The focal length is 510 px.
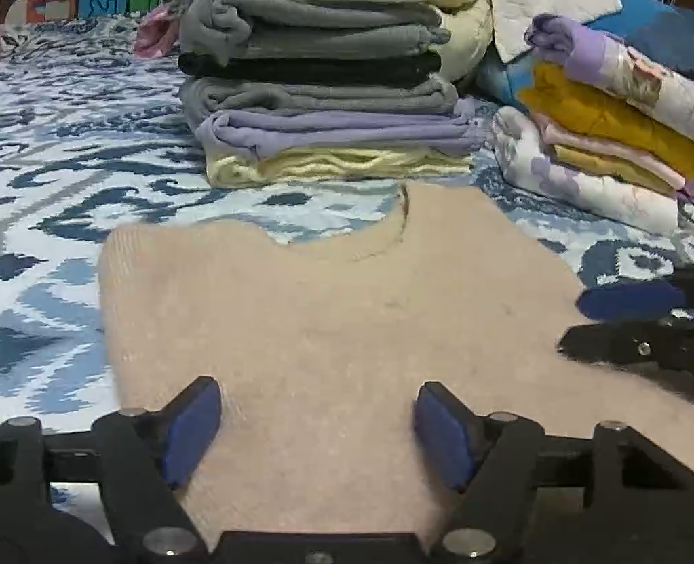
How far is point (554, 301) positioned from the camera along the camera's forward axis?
0.235 meters

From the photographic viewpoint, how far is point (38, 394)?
0.547ft

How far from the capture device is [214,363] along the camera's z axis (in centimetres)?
15.8

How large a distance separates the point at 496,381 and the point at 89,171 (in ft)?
1.099

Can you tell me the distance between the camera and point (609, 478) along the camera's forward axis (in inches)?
2.86

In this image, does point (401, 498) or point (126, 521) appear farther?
point (401, 498)

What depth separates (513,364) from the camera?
0.626ft

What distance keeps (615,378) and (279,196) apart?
0.865ft

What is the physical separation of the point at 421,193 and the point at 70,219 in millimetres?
223

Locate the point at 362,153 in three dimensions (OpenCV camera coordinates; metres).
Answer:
(0.014, -0.108, 0.419)

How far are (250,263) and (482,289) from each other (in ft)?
0.354

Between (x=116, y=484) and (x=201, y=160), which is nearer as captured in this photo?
(x=116, y=484)

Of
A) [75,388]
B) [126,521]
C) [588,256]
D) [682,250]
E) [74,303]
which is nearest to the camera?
[126,521]

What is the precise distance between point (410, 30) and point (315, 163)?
0.494ft

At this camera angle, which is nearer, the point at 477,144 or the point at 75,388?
the point at 75,388

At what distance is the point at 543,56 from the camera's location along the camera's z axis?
0.484 meters

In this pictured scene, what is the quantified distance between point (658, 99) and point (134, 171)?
465mm

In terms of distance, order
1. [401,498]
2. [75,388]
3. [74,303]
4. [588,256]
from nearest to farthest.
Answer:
[401,498], [75,388], [74,303], [588,256]

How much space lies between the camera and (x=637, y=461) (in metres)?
0.081

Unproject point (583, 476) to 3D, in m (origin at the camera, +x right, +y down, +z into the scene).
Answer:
(0.047, 0.039, 0.088)

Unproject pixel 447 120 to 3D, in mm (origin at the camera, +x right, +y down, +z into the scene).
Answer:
(97, -154, 464)

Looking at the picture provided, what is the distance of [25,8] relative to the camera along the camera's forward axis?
116.0cm

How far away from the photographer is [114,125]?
0.496 meters
